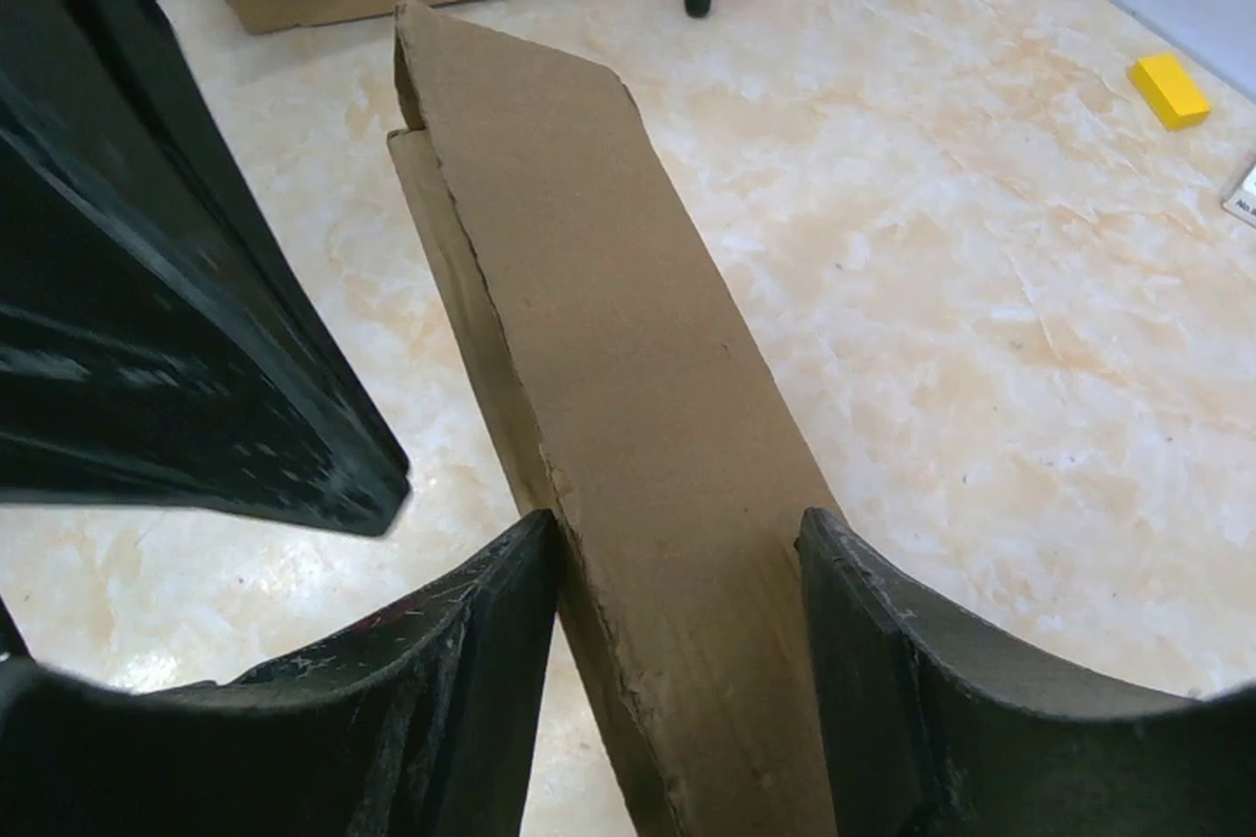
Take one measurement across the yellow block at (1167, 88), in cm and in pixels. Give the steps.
Physical size ≈ 5.5 cm
Edge pixels: (1144, 56), (1195, 125)
Apparent size = sqrt((1195 - 1144)^2 + (125 - 56)^2) = 86 px
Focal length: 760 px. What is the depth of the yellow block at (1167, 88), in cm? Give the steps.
Distance from the camera = focal length * physical size / apparent size = 760 * 5.5 / 86 = 48.6 cm
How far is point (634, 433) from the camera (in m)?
0.15
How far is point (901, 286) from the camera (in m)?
0.40
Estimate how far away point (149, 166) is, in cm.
8.8
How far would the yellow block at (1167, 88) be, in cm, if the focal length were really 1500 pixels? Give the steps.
Distance from the camera = focal length * physical size / apparent size = 1500 * 5.5 / 86 = 95.9 cm
